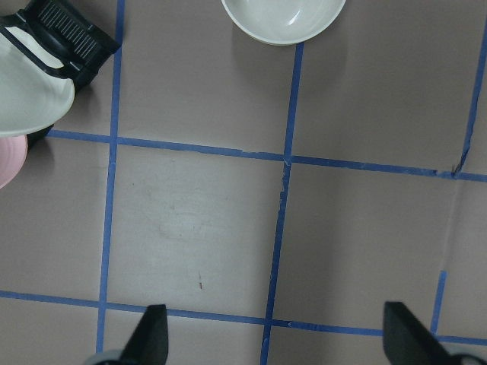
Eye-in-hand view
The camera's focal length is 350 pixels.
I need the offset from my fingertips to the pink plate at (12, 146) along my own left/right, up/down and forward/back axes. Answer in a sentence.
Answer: The pink plate is 31.7 centimetres left, 7.2 centimetres up and 30.4 centimetres forward.
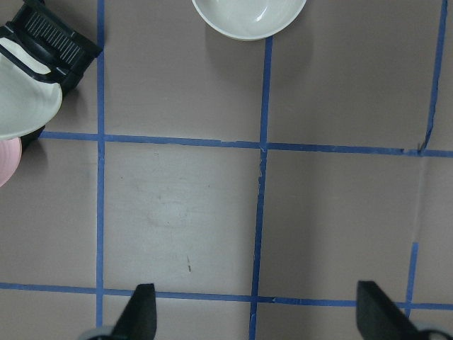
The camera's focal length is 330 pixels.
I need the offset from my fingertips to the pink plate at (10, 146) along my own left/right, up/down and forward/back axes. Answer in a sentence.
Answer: The pink plate is 32.0 centimetres left, 5.7 centimetres up and 30.4 centimetres forward.
